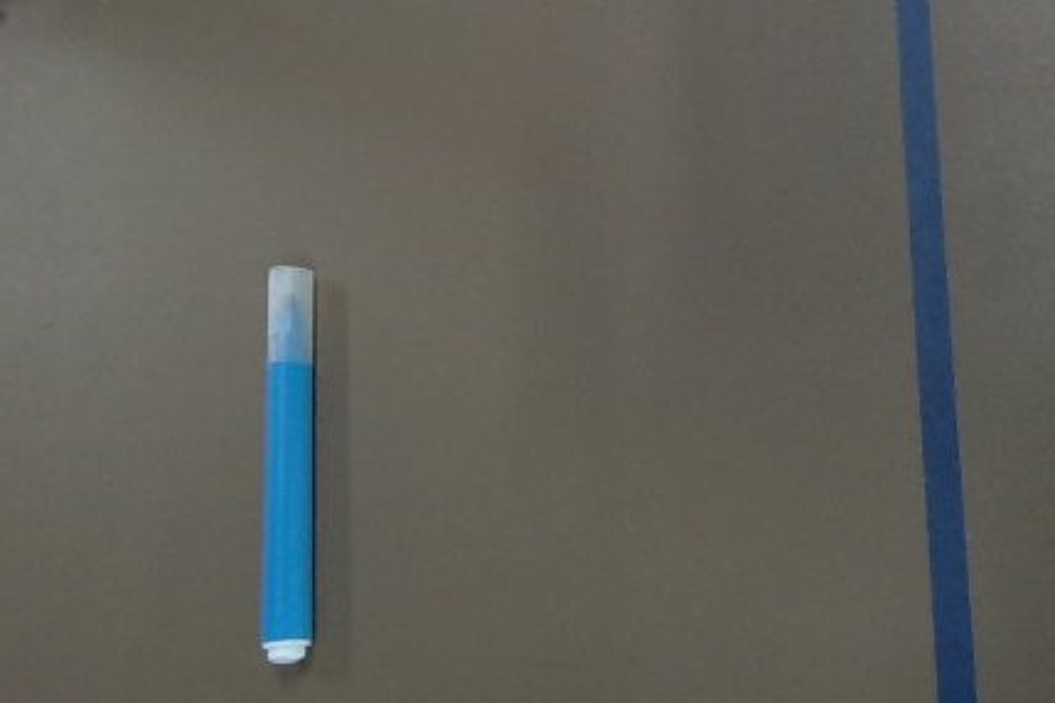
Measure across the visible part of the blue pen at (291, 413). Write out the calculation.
Physical size ≈ 13.1 cm
Edge pixels: (286, 664), (294, 269)
Size in pixels = sqrt((294 - 286)^2 + (664 - 269)^2) = 395 px
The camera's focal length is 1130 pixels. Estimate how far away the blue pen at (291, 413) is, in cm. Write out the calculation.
Depth = focal length * physical size / size in pixels = 1130 * 13.1 / 395 = 37.5 cm
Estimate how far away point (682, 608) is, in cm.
32.1
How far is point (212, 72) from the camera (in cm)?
43.5
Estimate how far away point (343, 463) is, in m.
0.369
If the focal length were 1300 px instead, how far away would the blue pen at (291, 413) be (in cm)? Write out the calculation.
Depth = focal length * physical size / size in pixels = 1300 * 13.1 / 395 = 43.1 cm
